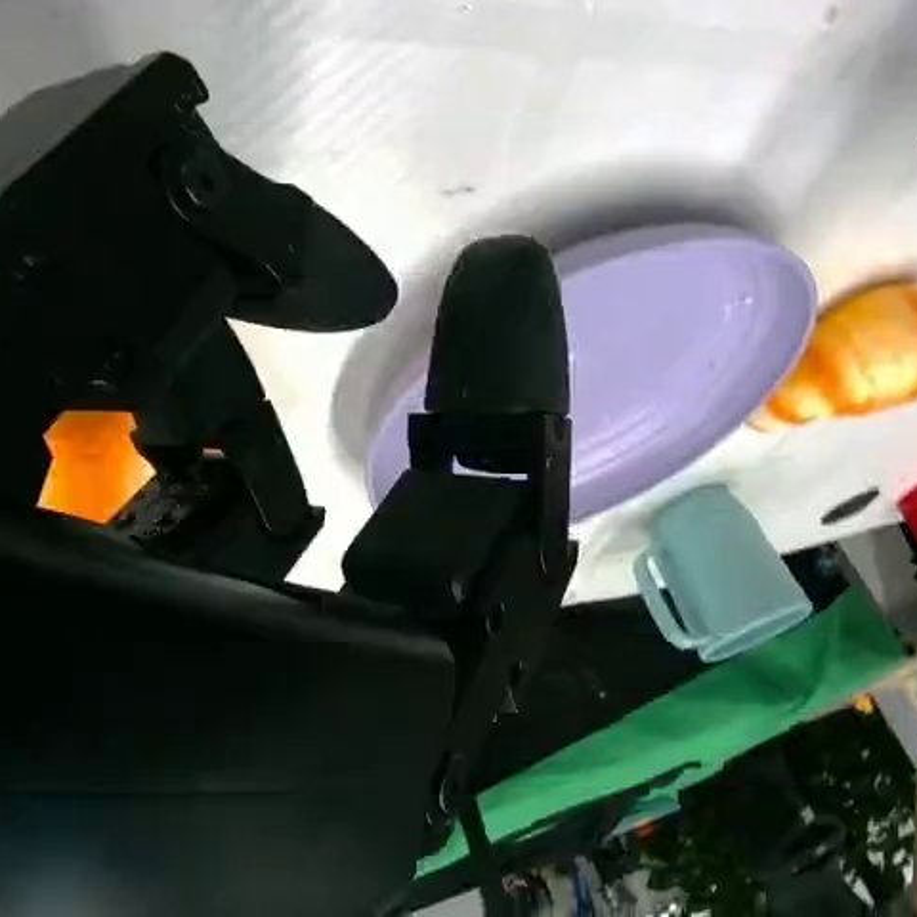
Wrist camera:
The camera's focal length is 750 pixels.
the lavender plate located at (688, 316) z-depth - 31.0 centimeters.
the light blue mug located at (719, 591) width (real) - 8.5 centimeters.
